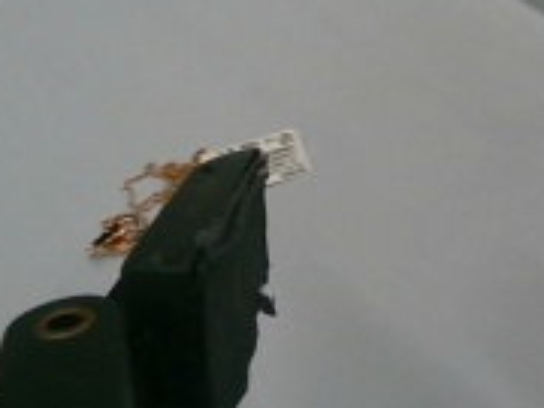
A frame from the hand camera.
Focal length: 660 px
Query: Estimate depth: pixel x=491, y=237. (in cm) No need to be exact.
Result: Approximately 18 cm.
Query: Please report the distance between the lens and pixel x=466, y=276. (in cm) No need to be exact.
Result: Depth: 17 cm.
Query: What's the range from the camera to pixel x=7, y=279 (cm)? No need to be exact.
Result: It's 20 cm away.
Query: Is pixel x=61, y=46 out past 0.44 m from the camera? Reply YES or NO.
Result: NO
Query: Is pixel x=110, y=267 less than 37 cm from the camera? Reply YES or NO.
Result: YES
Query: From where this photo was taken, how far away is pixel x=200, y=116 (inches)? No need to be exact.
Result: Maybe 9 in.
